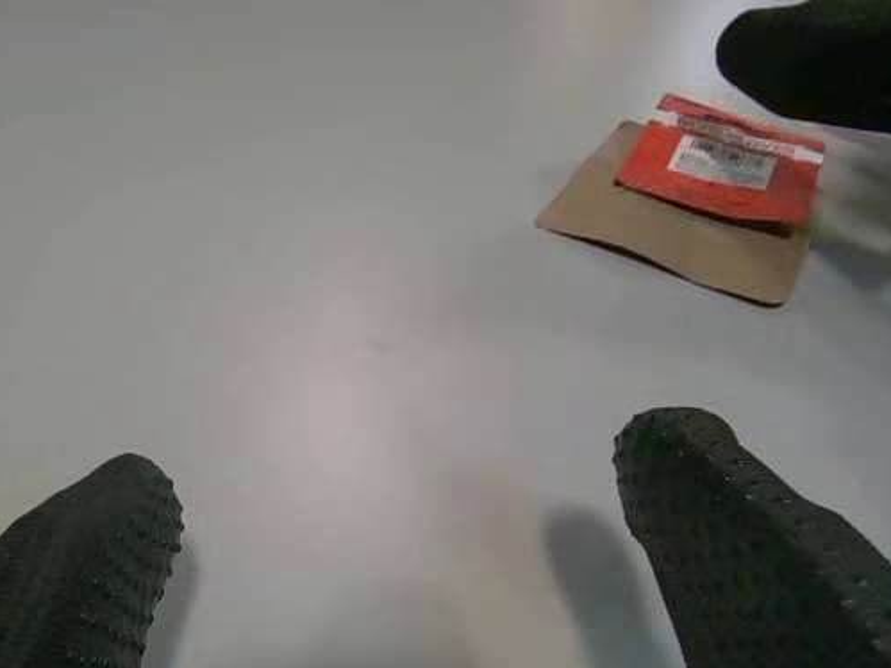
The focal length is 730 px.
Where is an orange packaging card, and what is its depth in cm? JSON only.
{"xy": [724, 165], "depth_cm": 22.5}
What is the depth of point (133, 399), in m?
0.146
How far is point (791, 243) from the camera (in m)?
0.200
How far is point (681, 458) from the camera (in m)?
0.086
